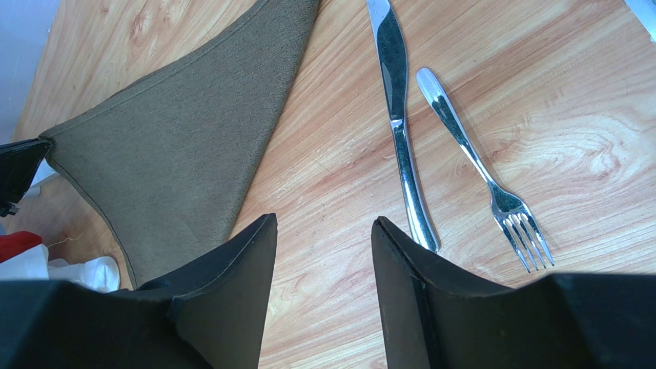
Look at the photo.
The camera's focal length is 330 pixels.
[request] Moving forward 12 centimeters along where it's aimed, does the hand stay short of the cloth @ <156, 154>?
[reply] yes
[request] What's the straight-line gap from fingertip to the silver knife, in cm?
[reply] 17.9 centimeters
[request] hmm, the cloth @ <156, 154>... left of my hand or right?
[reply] left
